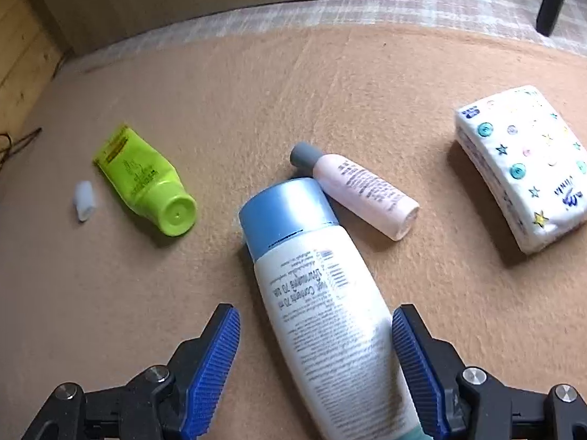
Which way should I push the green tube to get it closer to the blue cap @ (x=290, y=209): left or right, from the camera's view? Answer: right
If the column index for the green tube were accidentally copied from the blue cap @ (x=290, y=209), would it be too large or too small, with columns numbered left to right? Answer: too large
